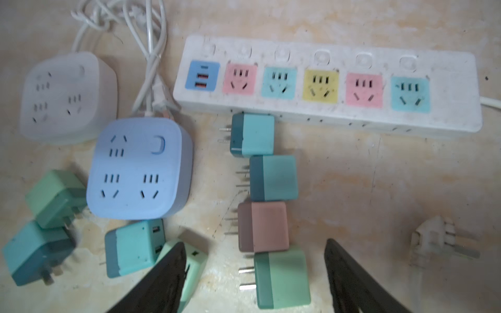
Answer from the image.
Prompt: Which way in the frame, right or left, does the teal plug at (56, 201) need to be nudged to align with the gripper?
Response: Right

Prompt: gripper close to the power strip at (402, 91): should it move right or left to back off?
Response: Left

Prompt: Taking the teal plug as the reference point, is the blue square socket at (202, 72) to the right or to the left in the picture?
Response: Right

Prompt: Image-space vertical direction of the blue square socket relative to the teal plug: up or down?
Response: Up

